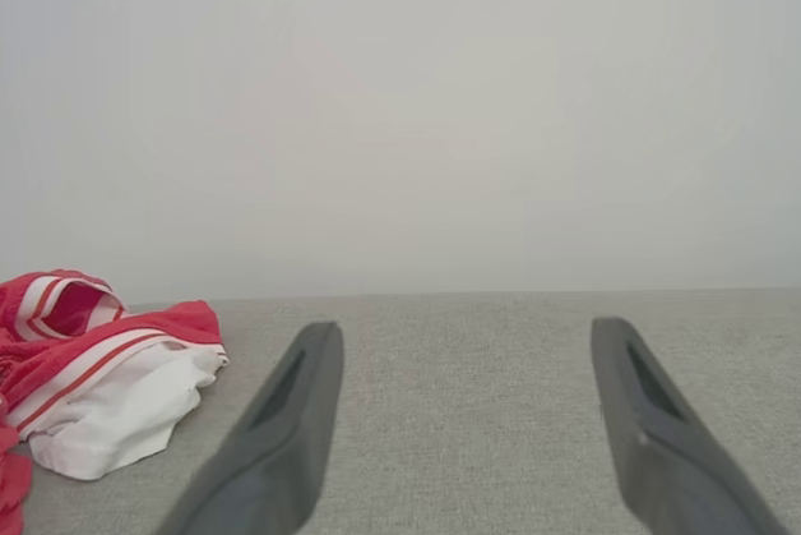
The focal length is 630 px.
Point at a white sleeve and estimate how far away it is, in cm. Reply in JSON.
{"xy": [102, 428], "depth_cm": 31.3}
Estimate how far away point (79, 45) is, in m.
0.536
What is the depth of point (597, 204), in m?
0.647
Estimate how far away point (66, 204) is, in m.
0.589
